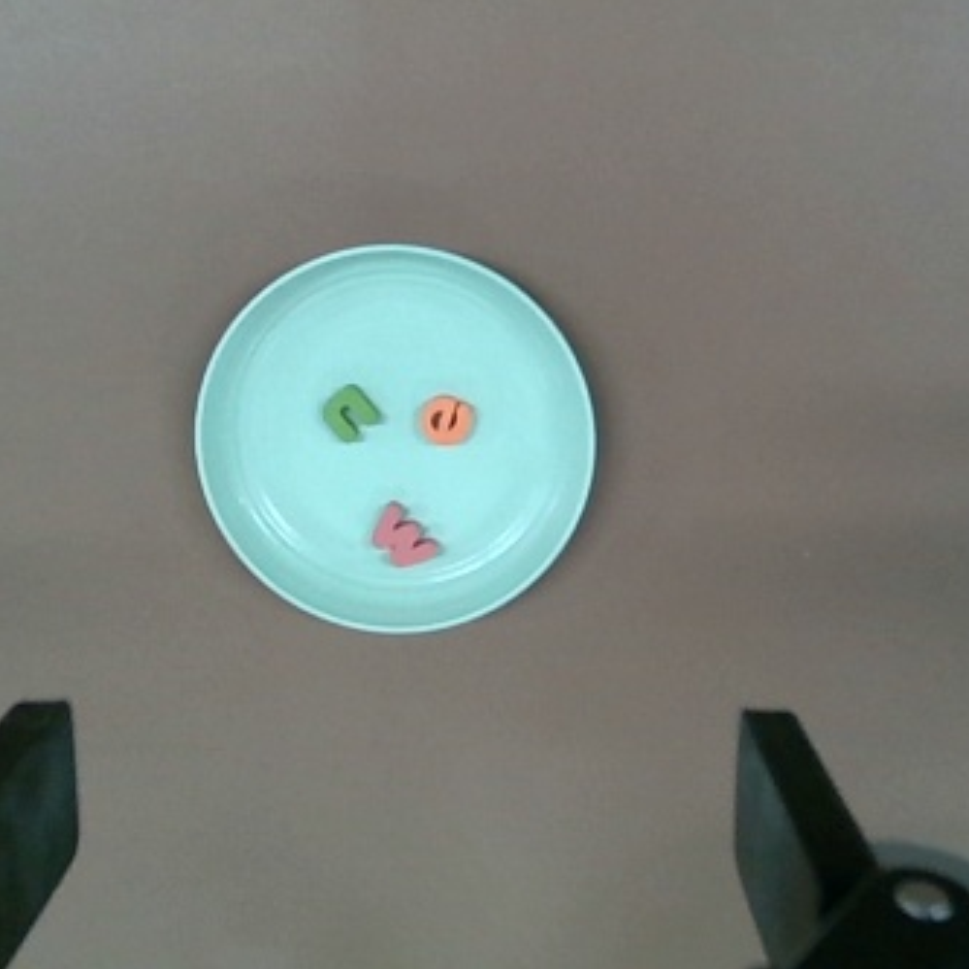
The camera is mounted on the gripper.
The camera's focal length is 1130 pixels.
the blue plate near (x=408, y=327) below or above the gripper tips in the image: above
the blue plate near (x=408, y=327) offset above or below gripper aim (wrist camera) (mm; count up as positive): +11
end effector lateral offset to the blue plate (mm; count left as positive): +26
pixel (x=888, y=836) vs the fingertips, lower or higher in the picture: lower
